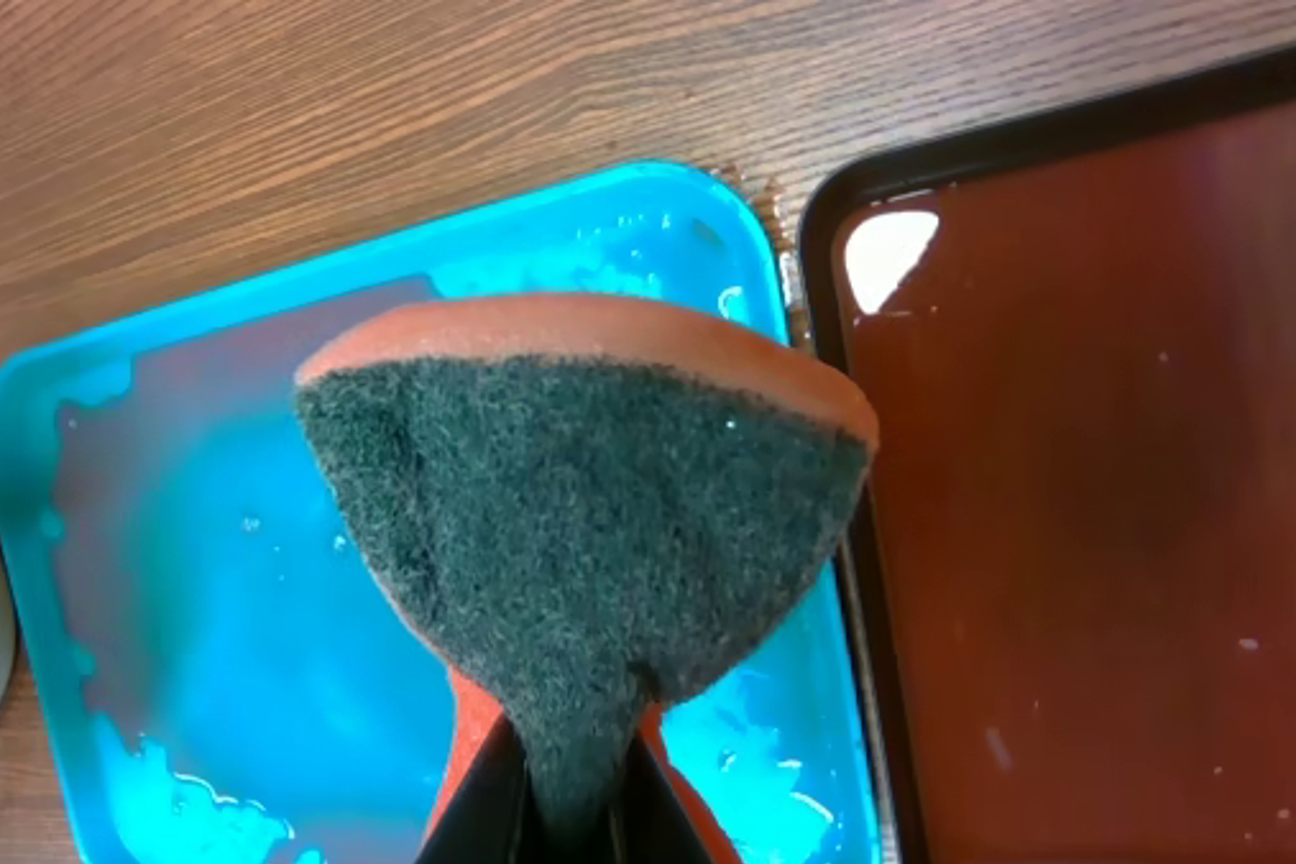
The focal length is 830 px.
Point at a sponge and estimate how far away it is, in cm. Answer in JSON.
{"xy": [596, 458], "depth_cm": 7.4}
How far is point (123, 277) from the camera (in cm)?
40.6
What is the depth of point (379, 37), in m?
0.34
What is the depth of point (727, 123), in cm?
29.9
